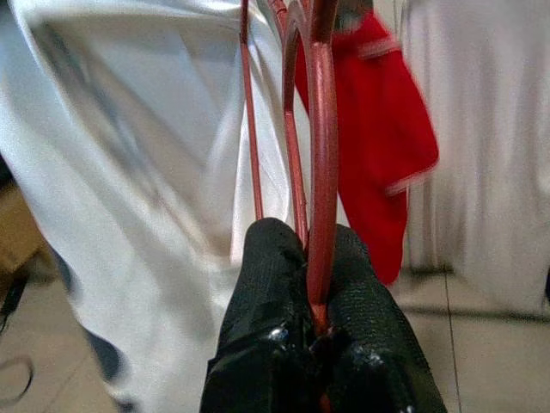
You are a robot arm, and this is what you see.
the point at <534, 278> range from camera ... 787mm
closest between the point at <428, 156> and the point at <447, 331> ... The point at <428, 156>
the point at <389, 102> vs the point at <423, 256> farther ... The point at <423, 256>
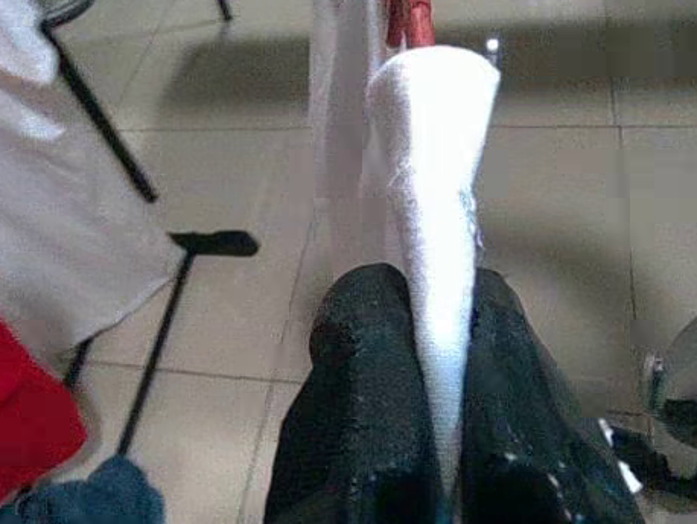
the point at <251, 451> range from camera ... 945mm
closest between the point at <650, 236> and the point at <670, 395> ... The point at <670, 395>
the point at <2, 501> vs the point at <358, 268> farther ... The point at <2, 501>
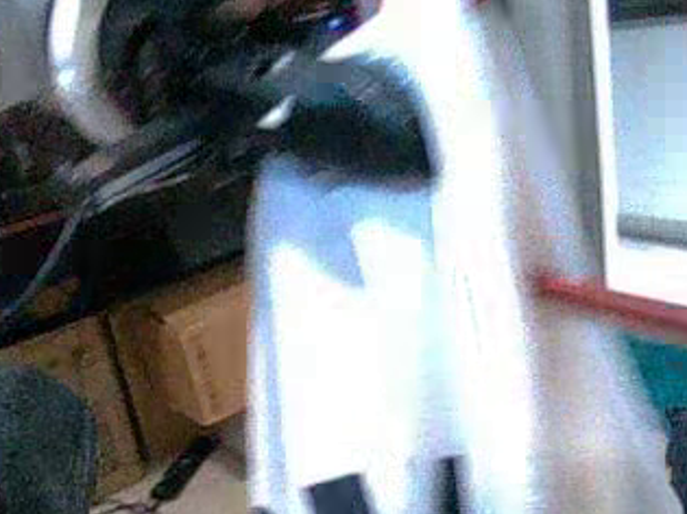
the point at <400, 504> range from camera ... 260mm
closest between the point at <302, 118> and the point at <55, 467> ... The point at <55, 467>
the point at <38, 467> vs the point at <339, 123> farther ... The point at <339, 123>
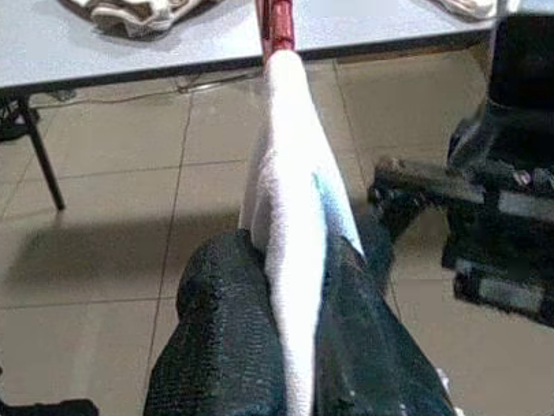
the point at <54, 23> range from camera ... 871mm
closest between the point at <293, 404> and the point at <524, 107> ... The point at <293, 404>
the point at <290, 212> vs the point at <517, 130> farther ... The point at <517, 130>
